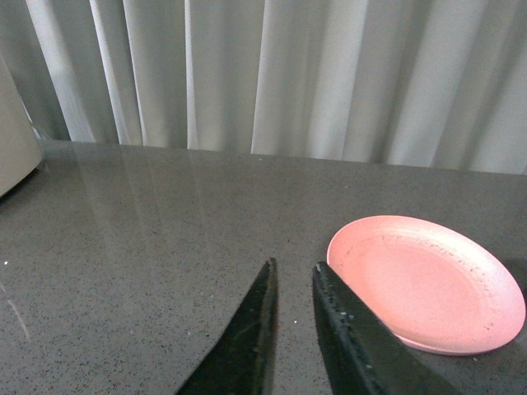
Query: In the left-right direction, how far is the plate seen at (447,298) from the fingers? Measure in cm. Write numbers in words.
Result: Right: twenty-one centimetres.
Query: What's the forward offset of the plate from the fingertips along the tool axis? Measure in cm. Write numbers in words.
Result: Twenty centimetres.
